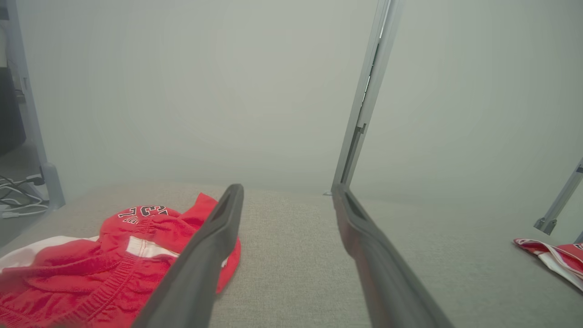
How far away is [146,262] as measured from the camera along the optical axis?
0.732 ft

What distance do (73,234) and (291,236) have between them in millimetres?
294

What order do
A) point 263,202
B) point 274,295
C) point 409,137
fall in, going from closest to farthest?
point 274,295
point 263,202
point 409,137

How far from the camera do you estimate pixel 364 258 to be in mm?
70

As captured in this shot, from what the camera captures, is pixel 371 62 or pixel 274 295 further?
pixel 371 62

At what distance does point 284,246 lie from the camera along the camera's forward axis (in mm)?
308

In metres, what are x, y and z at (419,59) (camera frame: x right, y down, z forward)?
(0.383, -0.348, 0.654)

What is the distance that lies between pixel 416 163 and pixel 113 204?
0.859 metres

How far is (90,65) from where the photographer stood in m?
0.569

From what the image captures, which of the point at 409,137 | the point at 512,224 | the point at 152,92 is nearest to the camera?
the point at 512,224

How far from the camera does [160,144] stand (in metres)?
0.677

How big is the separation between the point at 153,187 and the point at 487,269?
0.600 m

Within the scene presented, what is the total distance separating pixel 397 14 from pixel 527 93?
54.0 cm

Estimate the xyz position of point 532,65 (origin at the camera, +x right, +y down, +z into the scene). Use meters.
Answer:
(0.785, -0.360, 0.675)

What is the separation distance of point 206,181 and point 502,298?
740mm

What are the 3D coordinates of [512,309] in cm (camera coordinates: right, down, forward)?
(28.2, 17.1, 26.7)

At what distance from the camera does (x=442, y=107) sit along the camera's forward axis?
71.5 cm

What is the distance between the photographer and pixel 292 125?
69.6cm

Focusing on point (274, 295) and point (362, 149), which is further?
point (362, 149)

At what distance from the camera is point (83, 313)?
17.2 cm

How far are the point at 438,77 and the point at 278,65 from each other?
495mm

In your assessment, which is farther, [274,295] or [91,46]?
[91,46]

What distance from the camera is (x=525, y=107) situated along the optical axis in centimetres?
72.8
